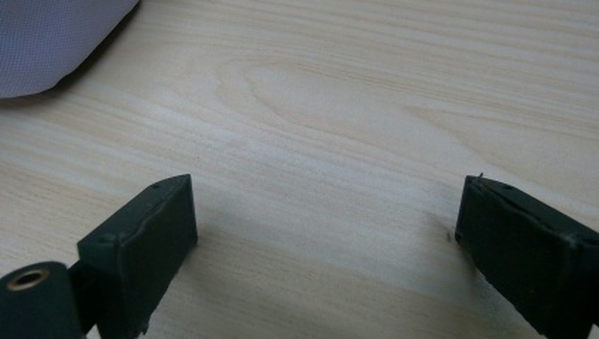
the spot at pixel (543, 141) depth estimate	12 cm.
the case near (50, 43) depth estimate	12 cm.
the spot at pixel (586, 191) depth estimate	11 cm.
